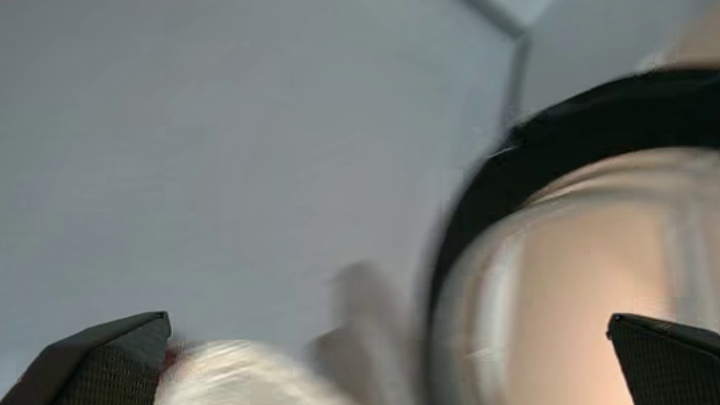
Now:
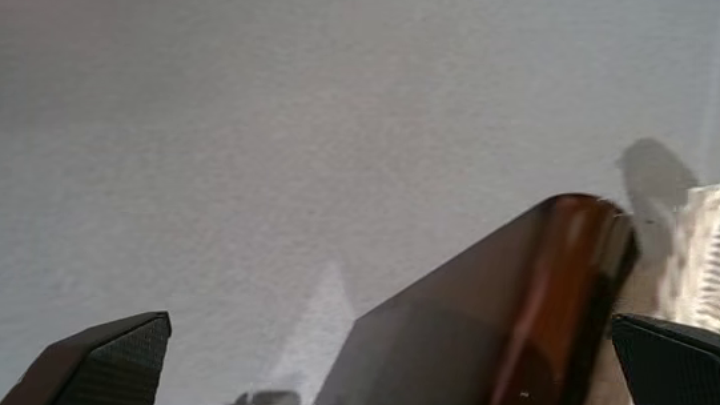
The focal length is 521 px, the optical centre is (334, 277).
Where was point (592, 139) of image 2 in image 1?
[314, 254]
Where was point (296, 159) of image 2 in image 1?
[2, 232]
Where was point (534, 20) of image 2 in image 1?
[282, 141]
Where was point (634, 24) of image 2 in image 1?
[367, 162]
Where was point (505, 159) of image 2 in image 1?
[229, 262]
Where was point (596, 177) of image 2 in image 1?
[312, 289]
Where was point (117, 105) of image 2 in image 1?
out of view
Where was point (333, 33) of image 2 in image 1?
[79, 113]
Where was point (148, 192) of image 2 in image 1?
out of view
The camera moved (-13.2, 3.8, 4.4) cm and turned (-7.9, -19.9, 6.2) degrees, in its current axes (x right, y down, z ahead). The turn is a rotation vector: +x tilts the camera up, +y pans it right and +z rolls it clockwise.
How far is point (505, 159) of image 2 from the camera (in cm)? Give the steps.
Match in image 1: (229, 262)
Lens distortion: small
Without the rotation = (229, 262) rotated by (7.9, 19.9, -6.2) degrees = (407, 191)
Shift in x = 407 - 505 = -98 px
Pixels from centre = 407 - 334 = 73 px
Depth = (focal length * move right - pixels from centre * move ahead) / shift = (521 * (-13.2) - 73 * 4.4) / (-98) = (-6877.2 - 321.2) / (-98) = -7198.4 / (-98) = 73.5 cm
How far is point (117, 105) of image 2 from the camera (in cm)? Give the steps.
Match in image 1: out of view, so can't triangulate
Depth ≈ 68.4 cm
